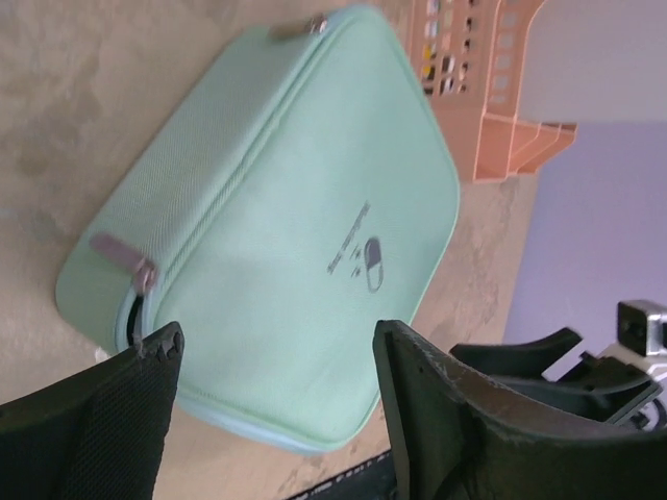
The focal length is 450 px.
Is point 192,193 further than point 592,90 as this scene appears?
No

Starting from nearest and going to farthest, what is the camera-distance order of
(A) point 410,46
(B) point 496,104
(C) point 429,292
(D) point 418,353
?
(D) point 418,353 < (A) point 410,46 < (B) point 496,104 < (C) point 429,292

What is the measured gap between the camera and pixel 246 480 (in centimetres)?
40.3

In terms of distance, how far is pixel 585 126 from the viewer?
85.8 cm

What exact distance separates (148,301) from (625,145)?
0.890 m

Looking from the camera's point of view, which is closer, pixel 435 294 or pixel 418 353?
pixel 418 353

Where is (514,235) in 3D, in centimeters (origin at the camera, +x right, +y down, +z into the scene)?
(32.1, -2.5, 81.3)

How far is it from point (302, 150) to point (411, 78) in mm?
115

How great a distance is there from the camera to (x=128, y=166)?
26.8 cm

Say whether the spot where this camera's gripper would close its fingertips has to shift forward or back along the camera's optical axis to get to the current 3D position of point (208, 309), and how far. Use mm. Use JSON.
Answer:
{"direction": "forward", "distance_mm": 70}

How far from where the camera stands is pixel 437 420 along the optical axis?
0.094 meters

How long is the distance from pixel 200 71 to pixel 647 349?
0.403m

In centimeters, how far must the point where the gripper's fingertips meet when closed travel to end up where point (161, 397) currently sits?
4.6

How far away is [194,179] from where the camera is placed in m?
0.214

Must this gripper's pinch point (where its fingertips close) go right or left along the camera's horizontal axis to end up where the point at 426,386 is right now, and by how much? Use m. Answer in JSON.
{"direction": "right", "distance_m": 0.036}

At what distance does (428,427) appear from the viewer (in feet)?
0.329

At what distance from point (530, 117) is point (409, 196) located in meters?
0.283

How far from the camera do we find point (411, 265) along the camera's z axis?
34.6cm

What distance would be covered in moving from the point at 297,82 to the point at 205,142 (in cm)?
5.7

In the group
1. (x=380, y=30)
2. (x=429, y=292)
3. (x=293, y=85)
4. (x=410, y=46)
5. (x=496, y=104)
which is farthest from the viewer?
(x=429, y=292)

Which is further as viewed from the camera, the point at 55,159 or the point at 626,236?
the point at 626,236

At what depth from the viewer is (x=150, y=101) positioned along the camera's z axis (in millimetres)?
271

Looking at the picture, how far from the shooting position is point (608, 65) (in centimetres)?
47.0

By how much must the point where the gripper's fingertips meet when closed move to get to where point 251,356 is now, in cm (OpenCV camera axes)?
(-3.0, 3.3, 9.8)

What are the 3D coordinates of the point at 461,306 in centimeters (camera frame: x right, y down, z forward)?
(19.5, 8.7, 69.7)

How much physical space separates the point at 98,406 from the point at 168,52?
25.2cm

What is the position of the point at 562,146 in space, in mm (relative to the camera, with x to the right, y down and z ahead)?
(329, -149, 661)
